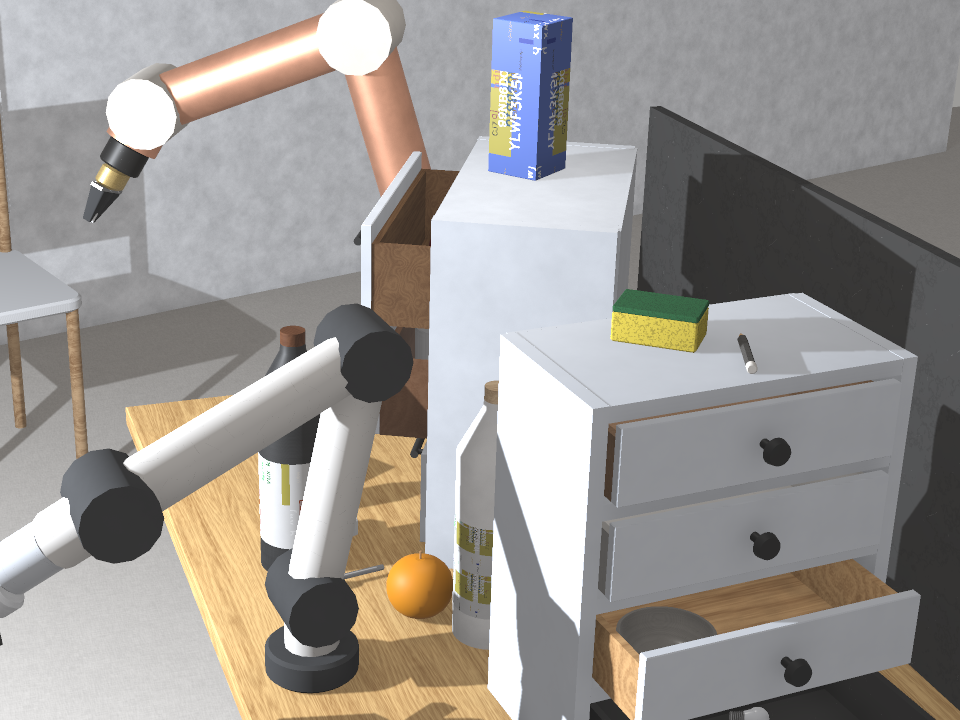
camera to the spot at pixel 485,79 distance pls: The spot at pixel 485,79 sits 523 cm from the camera.
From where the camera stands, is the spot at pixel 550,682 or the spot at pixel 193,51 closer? Comparing the spot at pixel 550,682 with the spot at pixel 193,51, the nearer to the camera is the spot at pixel 550,682.
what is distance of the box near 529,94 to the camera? By my estimate, the box near 529,94 is 198 cm from the camera.
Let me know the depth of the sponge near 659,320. From the viewpoint of this photo, the sponge near 659,320 is 158 cm away.
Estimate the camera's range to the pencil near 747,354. By my estimate, the pencil near 747,354 is 156 cm from the camera.
